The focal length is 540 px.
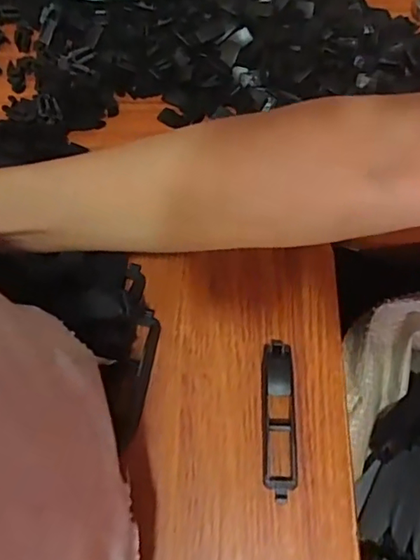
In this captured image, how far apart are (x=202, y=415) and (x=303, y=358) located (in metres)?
0.066

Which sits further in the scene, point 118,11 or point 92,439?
point 118,11

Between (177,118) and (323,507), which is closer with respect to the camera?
(323,507)

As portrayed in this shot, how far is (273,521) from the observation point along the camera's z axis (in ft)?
0.957

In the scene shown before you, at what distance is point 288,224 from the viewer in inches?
10.25

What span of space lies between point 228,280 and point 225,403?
0.234 feet

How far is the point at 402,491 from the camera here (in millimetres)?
398

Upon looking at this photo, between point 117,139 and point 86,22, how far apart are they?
4.10 inches

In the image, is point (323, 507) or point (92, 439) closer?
point (92, 439)

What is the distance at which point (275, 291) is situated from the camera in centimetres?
33.3

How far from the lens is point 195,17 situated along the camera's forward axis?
1.273 feet

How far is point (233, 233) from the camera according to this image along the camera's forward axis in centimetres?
26.4

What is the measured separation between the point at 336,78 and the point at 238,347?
20.5cm

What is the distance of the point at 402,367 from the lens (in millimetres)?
429

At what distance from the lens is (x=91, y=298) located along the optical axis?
0.288 metres

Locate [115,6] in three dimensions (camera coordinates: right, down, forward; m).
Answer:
(-0.075, -0.216, 0.400)

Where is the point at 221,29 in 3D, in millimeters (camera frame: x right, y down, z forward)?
(9, -186, 377)

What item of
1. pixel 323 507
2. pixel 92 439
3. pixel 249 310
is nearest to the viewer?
pixel 92 439

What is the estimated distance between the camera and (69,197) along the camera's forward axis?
0.253 m

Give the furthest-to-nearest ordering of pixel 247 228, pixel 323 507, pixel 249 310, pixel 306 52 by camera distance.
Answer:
pixel 306 52 > pixel 249 310 > pixel 323 507 > pixel 247 228

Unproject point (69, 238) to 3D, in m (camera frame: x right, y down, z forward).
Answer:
(-0.069, -0.021, 0.264)

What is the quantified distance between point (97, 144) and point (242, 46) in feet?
0.427

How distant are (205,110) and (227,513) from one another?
25.9cm
